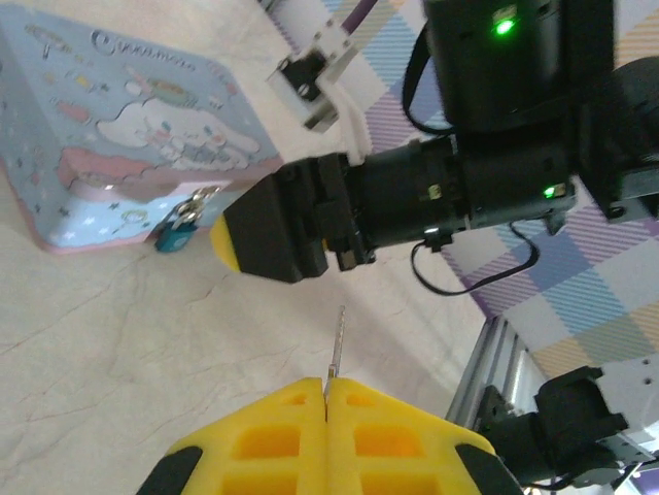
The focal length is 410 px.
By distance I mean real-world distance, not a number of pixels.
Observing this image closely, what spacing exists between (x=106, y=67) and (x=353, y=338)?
30.1cm

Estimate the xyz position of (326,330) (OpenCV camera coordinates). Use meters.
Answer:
(0.003, 0.076, 0.380)

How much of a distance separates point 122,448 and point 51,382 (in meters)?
0.051

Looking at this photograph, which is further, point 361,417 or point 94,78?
point 94,78

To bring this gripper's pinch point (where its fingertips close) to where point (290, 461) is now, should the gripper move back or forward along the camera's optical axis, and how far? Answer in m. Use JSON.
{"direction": "back", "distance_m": 0.033}

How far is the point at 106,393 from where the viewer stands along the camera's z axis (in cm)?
22.6

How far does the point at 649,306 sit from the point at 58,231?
758mm

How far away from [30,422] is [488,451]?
0.733ft

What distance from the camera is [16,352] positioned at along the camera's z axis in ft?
0.682

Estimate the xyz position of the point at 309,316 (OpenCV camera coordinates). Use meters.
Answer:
(-0.013, 0.062, 0.375)

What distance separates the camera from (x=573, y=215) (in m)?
0.630

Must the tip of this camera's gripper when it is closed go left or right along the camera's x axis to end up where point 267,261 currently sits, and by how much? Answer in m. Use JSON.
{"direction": "left", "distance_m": 0.032}

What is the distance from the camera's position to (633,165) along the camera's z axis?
0.172 metres

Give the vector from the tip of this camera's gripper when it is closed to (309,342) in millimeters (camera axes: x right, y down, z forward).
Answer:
(-13, 47, 264)

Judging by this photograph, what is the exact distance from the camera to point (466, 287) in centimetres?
73.7

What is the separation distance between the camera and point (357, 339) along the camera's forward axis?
405 mm

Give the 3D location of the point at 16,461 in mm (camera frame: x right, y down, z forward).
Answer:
(-143, 99, 186)

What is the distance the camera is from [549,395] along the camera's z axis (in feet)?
1.301

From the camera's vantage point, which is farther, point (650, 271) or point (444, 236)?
point (650, 271)

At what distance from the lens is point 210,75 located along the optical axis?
1.087 feet

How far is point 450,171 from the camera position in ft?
0.692

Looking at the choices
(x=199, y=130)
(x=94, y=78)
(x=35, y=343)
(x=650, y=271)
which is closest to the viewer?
(x=35, y=343)

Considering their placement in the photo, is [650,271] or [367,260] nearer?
[367,260]

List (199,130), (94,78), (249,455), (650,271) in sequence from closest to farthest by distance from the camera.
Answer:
(249,455) < (94,78) < (199,130) < (650,271)

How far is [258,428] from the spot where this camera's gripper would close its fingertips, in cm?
2.5

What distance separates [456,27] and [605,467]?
381 mm
